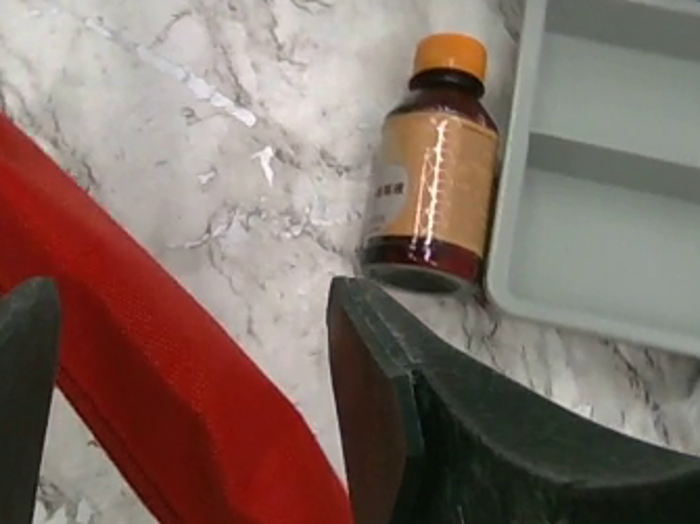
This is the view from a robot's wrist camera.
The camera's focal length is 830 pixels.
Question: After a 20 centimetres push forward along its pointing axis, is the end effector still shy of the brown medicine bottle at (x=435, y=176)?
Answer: nope

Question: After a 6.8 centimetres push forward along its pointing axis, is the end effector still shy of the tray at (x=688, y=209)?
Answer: yep

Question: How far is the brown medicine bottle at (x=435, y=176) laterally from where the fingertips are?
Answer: Best guess: 8.2 centimetres to the right.

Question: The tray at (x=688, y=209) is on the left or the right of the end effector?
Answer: I'd say right.

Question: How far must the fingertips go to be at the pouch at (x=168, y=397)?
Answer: Roughly 2.7 centimetres.

